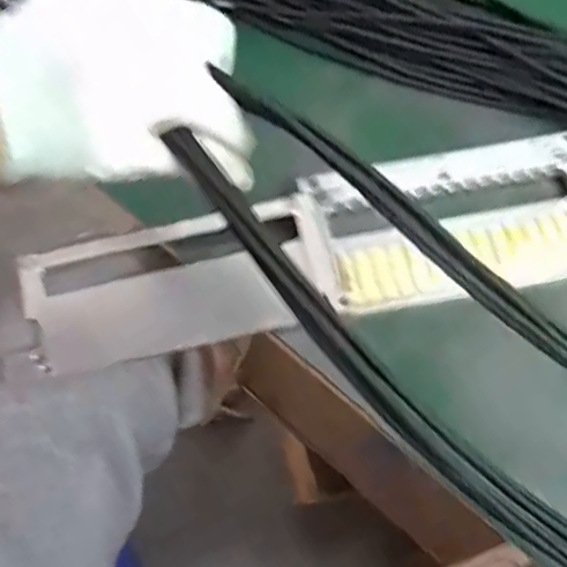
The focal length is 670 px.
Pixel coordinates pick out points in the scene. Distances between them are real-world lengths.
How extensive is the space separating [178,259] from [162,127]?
0.544 ft

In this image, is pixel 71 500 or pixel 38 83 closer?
pixel 38 83

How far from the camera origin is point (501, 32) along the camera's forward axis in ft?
1.68

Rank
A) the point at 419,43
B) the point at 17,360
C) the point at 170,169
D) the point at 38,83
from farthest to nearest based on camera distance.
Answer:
the point at 419,43
the point at 17,360
the point at 170,169
the point at 38,83

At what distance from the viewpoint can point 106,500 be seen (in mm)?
457

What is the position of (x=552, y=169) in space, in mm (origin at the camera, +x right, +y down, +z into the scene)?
(189, -79, 487)

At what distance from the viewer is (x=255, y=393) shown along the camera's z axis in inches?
35.06

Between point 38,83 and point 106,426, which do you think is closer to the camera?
point 38,83

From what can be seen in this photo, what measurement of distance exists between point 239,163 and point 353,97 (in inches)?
9.74

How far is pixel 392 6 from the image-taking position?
51.6 cm

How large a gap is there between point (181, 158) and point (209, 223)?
0.460 feet

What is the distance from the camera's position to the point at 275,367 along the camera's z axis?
2.846ft

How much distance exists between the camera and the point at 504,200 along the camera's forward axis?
1.599 feet

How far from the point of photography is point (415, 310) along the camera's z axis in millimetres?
443

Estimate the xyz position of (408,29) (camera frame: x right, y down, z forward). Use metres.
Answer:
(0.092, -0.186, 0.517)

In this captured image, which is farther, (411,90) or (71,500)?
(411,90)

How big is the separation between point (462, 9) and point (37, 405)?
41.9cm

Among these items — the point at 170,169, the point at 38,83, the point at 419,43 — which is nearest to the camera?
the point at 38,83

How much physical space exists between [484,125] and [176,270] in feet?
0.87

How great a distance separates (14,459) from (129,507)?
0.323 feet

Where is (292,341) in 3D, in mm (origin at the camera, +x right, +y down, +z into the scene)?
(6, 38, 434)

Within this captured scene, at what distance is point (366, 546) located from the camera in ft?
3.24

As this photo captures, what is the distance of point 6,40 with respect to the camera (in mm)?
283
